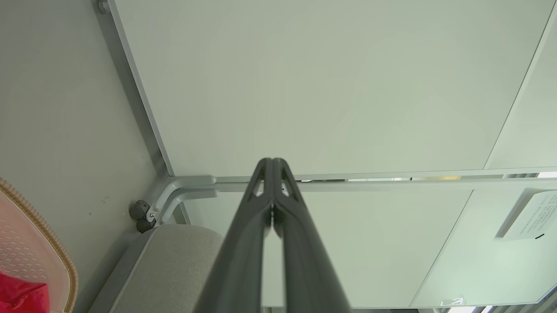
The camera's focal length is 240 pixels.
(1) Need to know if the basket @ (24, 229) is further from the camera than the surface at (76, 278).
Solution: No
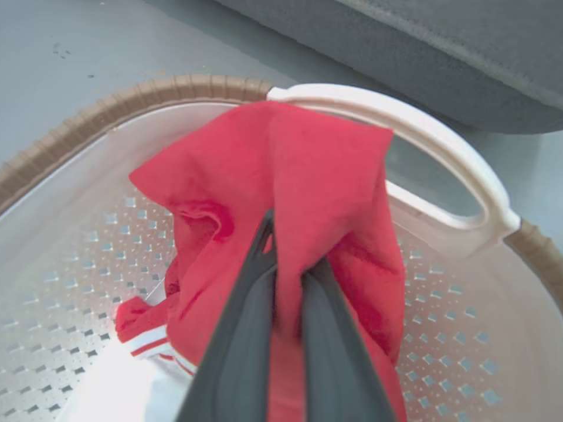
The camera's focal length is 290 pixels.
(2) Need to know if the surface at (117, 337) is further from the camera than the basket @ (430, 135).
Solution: Yes
